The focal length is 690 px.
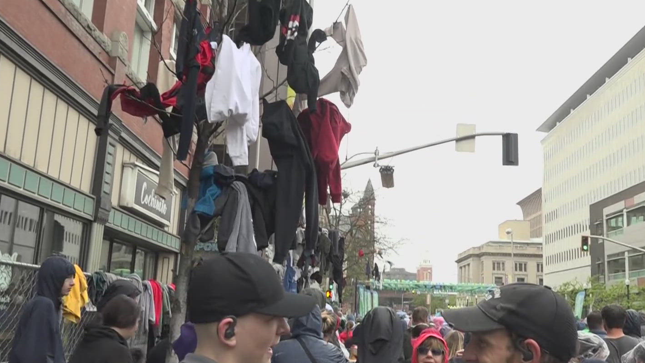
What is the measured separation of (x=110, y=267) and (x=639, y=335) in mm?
9561

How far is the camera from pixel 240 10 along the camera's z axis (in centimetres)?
692

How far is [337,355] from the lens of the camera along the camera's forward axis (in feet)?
17.6

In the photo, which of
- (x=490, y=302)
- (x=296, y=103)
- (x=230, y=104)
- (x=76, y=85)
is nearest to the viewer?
(x=490, y=302)

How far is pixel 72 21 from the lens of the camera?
35.3ft

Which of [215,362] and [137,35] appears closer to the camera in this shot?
[215,362]

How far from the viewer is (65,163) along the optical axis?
35.5 ft

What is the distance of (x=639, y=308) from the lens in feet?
155

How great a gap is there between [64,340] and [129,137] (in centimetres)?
484

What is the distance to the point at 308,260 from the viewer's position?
10.5 m

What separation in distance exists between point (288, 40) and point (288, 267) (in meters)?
6.72

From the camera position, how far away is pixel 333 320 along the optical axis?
7483 mm

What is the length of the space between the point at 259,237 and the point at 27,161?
4685 millimetres

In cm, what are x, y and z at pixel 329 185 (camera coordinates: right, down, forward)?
(7, 4, 735)

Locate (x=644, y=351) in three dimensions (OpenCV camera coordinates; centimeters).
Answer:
(234, 124, 488)

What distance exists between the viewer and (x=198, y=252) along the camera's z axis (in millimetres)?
14506

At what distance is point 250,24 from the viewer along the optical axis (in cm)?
599

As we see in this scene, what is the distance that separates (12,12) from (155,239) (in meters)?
7.35

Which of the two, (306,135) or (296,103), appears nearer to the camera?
(306,135)

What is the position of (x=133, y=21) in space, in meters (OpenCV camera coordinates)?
(-3.67, -3.13, 13.60)

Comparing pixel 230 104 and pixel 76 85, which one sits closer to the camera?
pixel 230 104

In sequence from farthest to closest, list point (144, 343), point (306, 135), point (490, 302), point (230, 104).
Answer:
point (144, 343)
point (306, 135)
point (230, 104)
point (490, 302)

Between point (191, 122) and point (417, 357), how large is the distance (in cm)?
259
